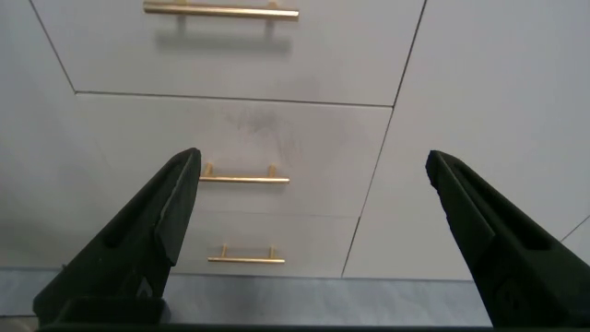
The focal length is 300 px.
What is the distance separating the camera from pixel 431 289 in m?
0.766

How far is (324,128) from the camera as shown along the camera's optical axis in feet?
1.411

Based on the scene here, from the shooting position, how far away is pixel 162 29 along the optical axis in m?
0.325

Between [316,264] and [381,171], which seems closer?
[381,171]

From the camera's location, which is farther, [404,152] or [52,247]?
[52,247]

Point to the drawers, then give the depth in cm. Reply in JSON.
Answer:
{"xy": [276, 55], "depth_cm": 35.3}

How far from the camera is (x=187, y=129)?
0.420 metres

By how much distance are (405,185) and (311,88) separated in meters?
0.260

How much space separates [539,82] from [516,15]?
0.112 m

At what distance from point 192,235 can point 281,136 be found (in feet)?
1.033

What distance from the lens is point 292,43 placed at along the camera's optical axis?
344 mm

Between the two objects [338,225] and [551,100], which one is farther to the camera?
[338,225]

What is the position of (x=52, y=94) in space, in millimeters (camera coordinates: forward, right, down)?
(374, -302, -87)

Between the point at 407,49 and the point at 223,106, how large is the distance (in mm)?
237

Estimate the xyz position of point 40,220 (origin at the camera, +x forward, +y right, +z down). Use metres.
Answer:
(0.573, -0.485, 0.109)

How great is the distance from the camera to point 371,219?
23.38 inches

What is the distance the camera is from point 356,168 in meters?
0.490

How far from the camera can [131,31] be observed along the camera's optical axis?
32.5 cm
